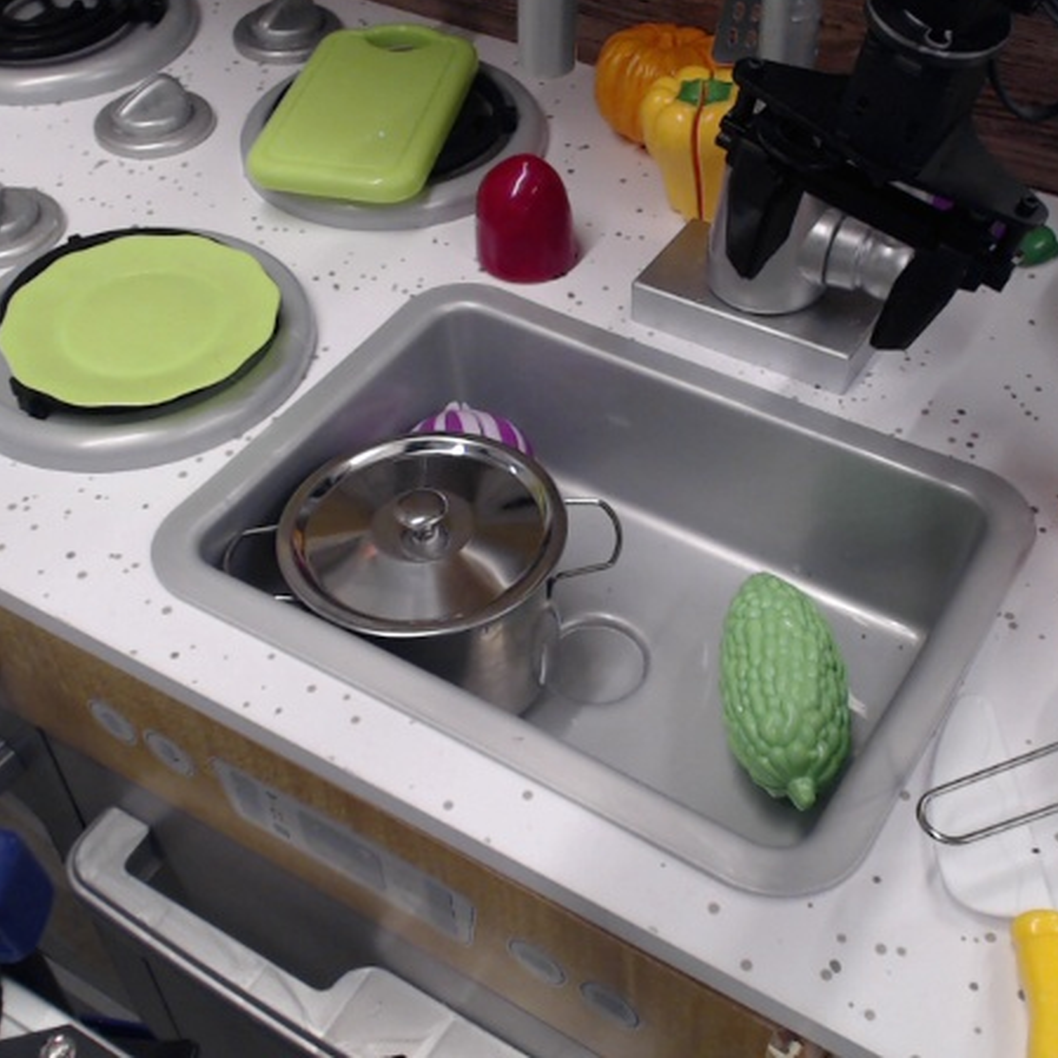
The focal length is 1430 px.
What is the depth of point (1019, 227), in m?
0.413
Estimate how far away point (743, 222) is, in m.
0.459
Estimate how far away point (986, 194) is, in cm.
41.6
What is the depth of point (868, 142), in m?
0.415
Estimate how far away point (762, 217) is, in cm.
45.5
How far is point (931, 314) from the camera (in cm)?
44.3
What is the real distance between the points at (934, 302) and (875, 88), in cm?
7.1
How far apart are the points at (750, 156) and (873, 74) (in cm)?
5.2
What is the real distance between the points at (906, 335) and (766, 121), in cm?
8.0
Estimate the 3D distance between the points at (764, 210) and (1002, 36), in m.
0.094
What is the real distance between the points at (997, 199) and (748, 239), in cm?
8.3
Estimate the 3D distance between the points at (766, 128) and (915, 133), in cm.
5.2
